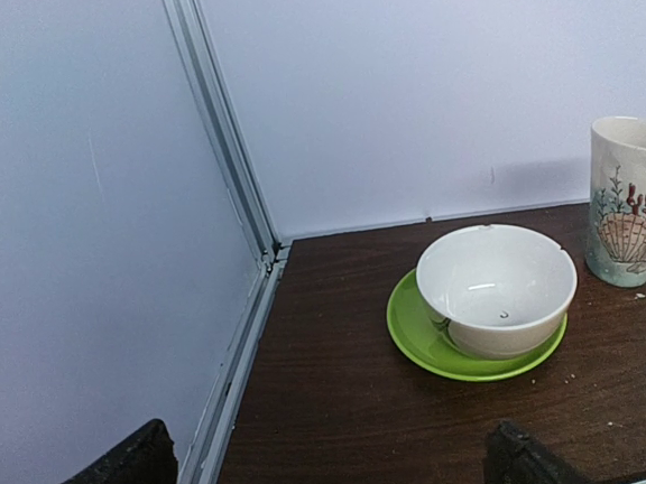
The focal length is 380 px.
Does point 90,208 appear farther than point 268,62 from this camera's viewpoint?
No

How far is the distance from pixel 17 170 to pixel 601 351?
0.426m

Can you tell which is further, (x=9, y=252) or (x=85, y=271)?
(x=85, y=271)

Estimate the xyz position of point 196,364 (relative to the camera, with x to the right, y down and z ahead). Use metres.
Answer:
(-0.120, 0.116, 0.331)

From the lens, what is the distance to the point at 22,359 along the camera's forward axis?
6.32 inches

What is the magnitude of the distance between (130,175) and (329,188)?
0.845ft

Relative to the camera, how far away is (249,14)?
375 millimetres

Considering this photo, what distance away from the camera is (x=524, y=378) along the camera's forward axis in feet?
0.780

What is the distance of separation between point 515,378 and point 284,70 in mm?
390

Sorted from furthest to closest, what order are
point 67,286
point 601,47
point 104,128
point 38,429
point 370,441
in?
point 601,47 > point 104,128 > point 370,441 > point 67,286 > point 38,429

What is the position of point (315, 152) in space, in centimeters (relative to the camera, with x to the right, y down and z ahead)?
(-0.9, -11.0, 45.5)

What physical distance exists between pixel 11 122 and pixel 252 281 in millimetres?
349

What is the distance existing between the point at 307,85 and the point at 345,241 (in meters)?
0.192

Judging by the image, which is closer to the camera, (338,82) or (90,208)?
(90,208)

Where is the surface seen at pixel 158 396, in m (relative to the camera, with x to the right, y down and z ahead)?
(-0.134, 0.125, 0.270)

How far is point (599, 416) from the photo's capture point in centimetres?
19.0

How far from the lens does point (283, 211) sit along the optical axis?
0.503 m

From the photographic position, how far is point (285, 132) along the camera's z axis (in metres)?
0.446

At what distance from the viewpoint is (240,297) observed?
44.2 centimetres

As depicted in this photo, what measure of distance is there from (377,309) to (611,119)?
28.3cm

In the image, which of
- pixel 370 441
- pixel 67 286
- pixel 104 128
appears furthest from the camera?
pixel 104 128

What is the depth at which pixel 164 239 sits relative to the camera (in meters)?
0.321

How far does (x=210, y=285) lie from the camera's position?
384 mm
